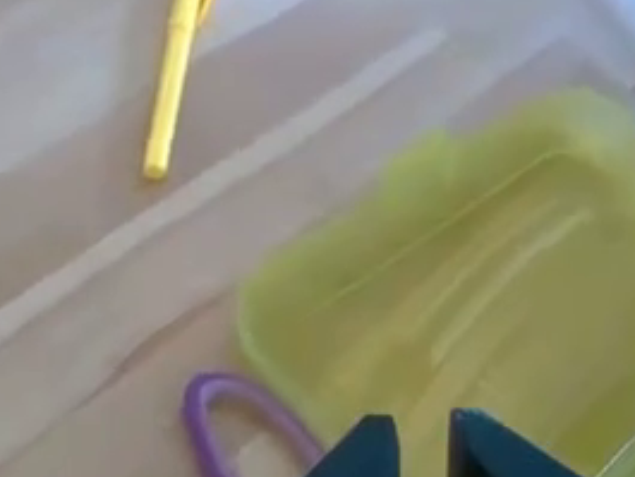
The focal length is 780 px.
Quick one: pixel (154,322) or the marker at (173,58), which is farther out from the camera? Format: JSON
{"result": "marker at (173,58)"}
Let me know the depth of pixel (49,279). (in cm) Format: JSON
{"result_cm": 28.2}
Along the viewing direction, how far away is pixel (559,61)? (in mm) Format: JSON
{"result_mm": 411}
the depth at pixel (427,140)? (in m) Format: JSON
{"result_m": 0.358}
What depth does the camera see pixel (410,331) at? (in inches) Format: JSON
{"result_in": 11.9}
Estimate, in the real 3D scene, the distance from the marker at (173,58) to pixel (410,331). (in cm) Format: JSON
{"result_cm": 15.5}
